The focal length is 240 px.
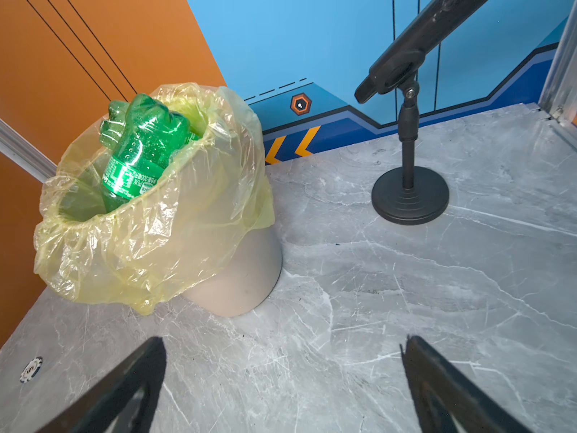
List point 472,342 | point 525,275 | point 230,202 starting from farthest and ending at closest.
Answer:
point 525,275 → point 472,342 → point 230,202

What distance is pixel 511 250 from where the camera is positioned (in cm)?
31.4

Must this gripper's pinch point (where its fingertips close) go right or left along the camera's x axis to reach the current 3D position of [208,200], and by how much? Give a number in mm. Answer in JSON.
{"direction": "left", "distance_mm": 70}

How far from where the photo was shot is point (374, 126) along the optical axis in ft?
1.76

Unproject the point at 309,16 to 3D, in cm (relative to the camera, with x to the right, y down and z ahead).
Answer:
(3.6, -31.8, 40.3)

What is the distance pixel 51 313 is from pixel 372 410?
68.8cm

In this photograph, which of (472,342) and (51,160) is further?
(51,160)

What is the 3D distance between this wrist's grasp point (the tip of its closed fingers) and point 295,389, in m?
0.25

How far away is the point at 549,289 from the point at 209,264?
0.37 m

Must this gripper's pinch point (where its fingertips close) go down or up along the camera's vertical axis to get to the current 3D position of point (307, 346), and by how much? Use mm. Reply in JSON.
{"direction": "down", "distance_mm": 112}

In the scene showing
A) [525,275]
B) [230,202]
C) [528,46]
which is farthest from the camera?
[528,46]

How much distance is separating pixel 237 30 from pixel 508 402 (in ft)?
1.94

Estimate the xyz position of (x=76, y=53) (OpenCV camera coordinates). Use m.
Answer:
(-0.425, -0.307, 0.469)

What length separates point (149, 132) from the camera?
9.60 inches

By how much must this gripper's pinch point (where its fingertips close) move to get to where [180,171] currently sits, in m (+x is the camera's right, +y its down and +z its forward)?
(-0.086, -0.083, 0.102)

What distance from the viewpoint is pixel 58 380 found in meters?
0.42

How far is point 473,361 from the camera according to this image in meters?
0.26

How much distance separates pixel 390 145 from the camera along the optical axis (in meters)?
0.51

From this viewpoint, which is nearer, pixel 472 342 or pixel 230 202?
pixel 230 202

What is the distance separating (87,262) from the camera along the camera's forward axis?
198 mm

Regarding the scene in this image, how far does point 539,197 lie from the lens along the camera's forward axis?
1.120 feet

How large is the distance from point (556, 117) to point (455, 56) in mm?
216

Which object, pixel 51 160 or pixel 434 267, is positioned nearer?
pixel 434 267

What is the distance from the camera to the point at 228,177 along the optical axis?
0.24m

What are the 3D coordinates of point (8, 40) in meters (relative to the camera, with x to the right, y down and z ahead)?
(-0.557, -0.328, 0.460)

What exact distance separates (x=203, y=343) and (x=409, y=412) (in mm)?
282

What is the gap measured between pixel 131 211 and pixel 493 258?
407mm
